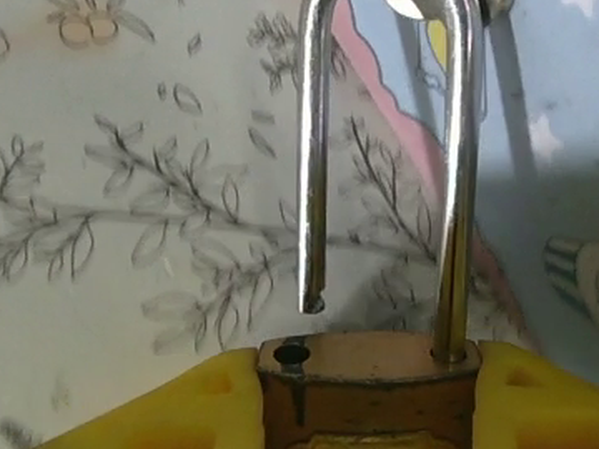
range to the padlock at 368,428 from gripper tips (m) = 0.015
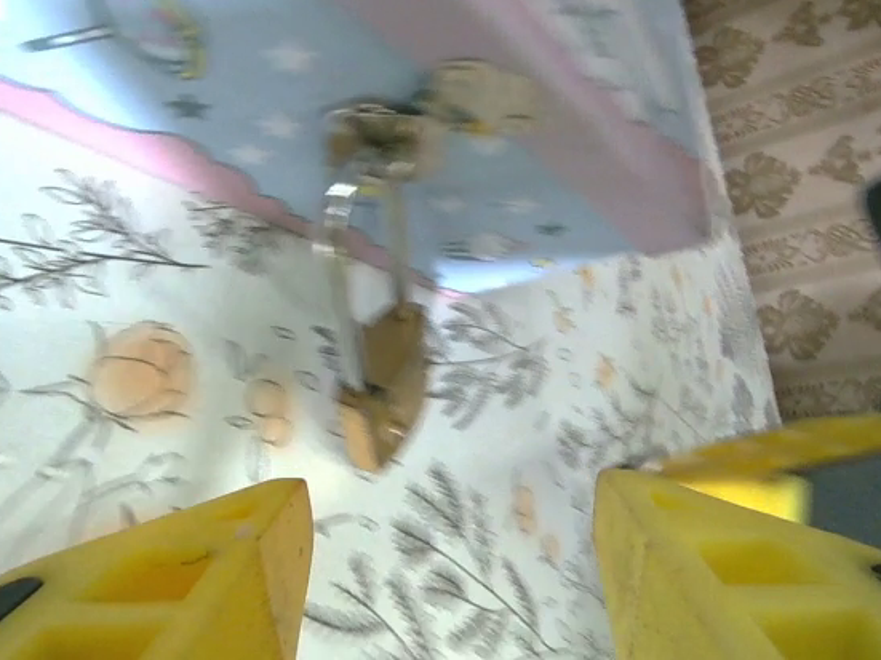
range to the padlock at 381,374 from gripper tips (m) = 0.038
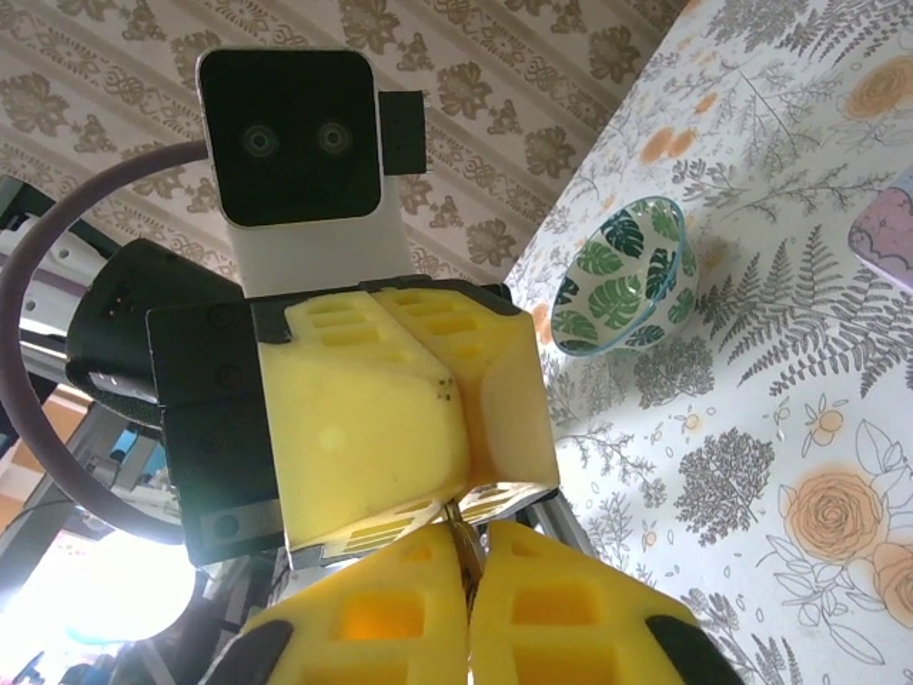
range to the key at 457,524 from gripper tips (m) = 0.010
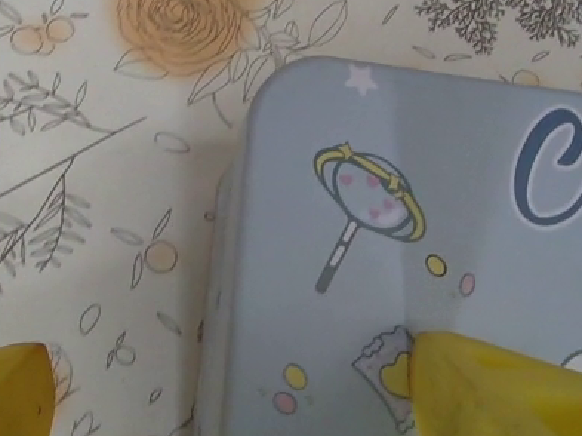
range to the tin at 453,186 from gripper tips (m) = 0.051
